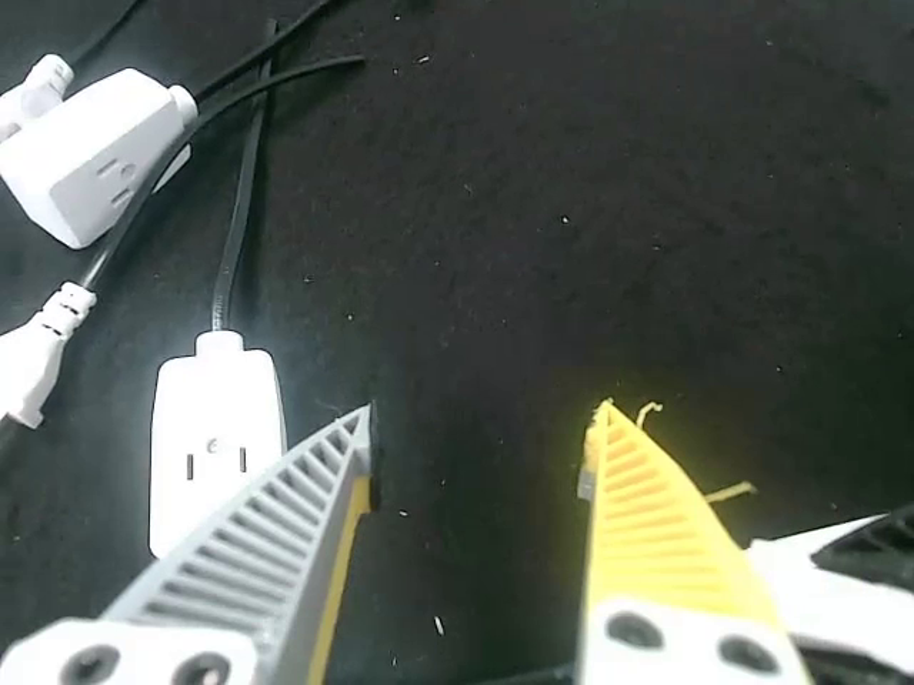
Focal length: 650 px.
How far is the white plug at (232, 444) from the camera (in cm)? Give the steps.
Real size ≈ 3.2 cm
Edge pixels: (152, 444), (284, 444)
Apparent size = 284 - 152 = 132 px
Depth = focal length · real size / apparent size = 650 · 3.2 / 132 = 15.8 cm
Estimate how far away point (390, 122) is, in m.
0.241
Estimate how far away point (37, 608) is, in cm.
15.9
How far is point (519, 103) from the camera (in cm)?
25.1
